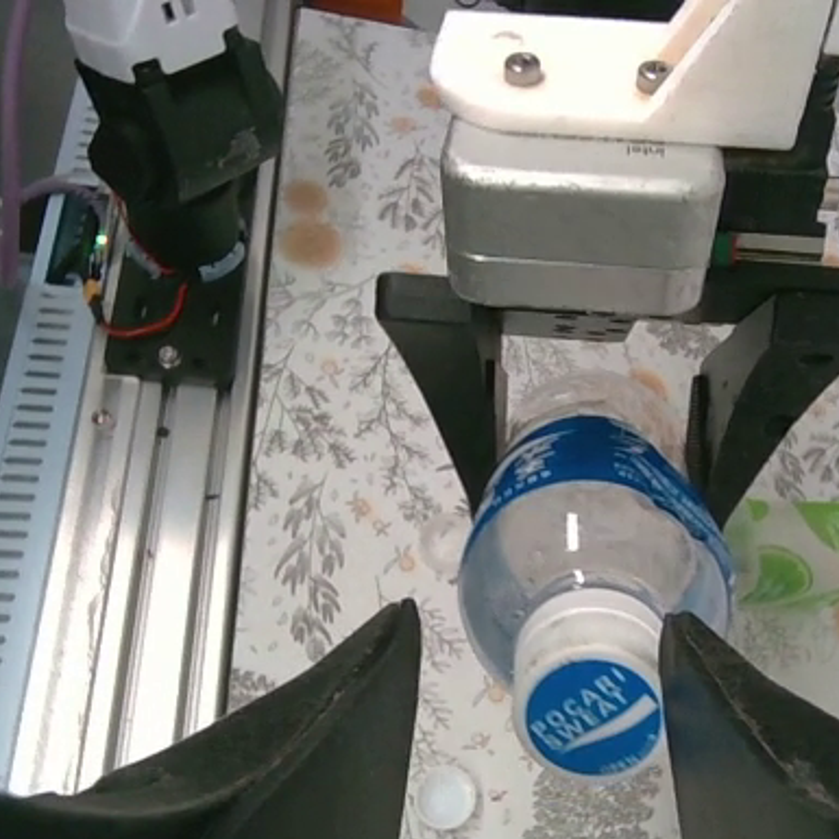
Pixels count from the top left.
My fingers vs the white cap near (585, 674): how far apart, left to right? (in mm) Answer in JSON. Use signs: + is right.

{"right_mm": 8}

